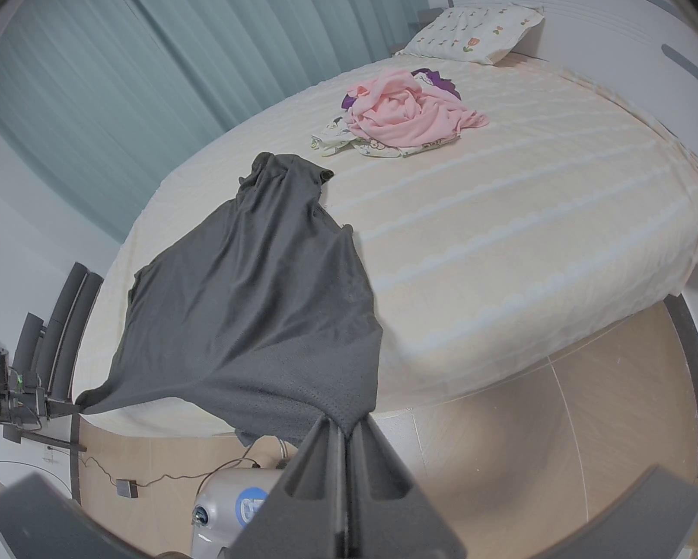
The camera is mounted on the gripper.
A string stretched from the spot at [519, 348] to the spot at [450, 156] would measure 299 mm.
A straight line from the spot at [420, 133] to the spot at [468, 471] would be 722 mm long.
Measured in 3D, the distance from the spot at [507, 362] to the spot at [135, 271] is 935 mm.
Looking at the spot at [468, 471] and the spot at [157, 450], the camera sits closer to the spot at [468, 471].
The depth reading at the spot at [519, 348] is 209 mm.
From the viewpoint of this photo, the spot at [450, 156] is 326 mm away.
